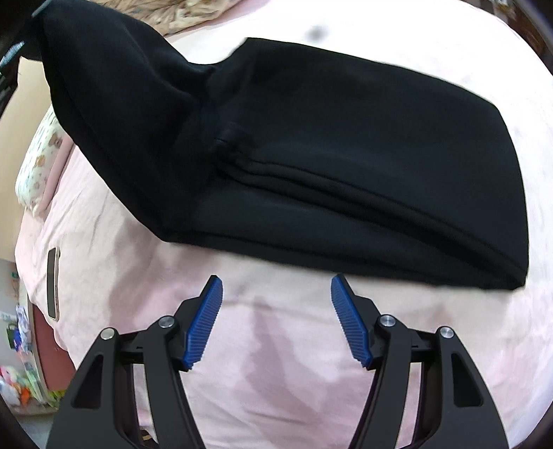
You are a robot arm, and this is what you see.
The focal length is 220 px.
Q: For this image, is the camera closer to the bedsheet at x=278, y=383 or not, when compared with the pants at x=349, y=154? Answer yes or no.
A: Yes.
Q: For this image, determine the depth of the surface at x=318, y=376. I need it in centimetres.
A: 13.6 centimetres.
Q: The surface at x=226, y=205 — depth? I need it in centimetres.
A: 17.7 centimetres.
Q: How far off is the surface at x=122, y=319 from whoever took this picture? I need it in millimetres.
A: 182 millimetres.
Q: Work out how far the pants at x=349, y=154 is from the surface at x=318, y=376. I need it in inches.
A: 7.2 inches.
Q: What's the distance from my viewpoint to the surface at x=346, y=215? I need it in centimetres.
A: 15.8 centimetres.
